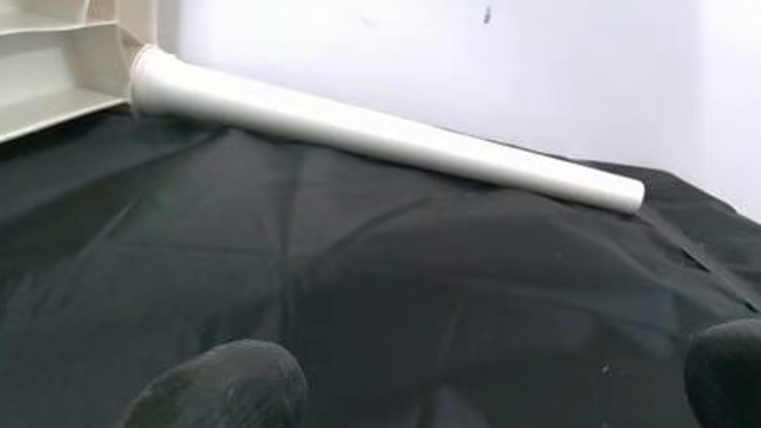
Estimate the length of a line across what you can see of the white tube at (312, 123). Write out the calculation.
Physical span: about 36.6 cm
Edges: (129, 73), (633, 213)
Apparent span = sqrt((633 - 129)^2 + (213 - 73)^2) = 523 px
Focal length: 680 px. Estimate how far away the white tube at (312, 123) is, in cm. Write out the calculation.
Depth = focal length * physical span / apparent span = 680 * 36.6 / 523 = 47.6 cm
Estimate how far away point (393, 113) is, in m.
0.577
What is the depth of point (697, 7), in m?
0.593
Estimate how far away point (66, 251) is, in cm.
27.2
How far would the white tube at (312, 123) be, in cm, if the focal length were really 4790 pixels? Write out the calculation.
Depth = focal length * physical span / apparent span = 4790 * 36.6 / 523 = 335.2 cm
